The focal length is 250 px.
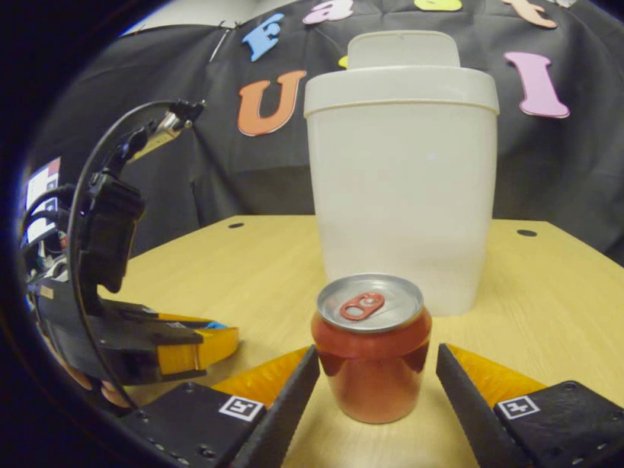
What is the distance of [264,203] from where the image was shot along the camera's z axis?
92.8cm

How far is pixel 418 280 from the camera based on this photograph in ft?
0.770

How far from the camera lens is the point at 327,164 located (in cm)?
23.4

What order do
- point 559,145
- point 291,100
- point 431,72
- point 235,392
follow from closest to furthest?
1. point 235,392
2. point 431,72
3. point 559,145
4. point 291,100

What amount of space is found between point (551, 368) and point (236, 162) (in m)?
1.095

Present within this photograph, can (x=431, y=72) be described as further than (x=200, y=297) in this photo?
No

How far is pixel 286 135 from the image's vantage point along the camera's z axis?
2.657 feet

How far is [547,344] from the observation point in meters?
0.128

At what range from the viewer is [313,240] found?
0.567 meters

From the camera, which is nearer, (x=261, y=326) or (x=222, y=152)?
(x=261, y=326)

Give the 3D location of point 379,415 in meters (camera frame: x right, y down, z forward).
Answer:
(0.033, 0.134, 0.111)

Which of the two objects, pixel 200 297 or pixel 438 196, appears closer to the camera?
pixel 438 196

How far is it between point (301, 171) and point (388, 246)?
645 mm

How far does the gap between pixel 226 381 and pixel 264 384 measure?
0.068 feet

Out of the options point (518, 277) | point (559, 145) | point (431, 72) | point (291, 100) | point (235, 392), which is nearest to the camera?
point (235, 392)

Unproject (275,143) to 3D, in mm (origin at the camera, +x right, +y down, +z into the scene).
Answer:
(-153, -371, 838)

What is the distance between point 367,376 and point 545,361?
0.187m

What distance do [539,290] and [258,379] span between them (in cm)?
35.9

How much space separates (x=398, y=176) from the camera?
20.6 centimetres

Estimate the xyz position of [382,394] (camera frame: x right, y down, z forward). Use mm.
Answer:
(31, 101, 103)

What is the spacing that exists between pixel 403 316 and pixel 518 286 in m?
0.288

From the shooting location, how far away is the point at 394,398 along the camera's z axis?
0.105 m

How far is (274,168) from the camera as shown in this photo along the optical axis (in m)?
0.861
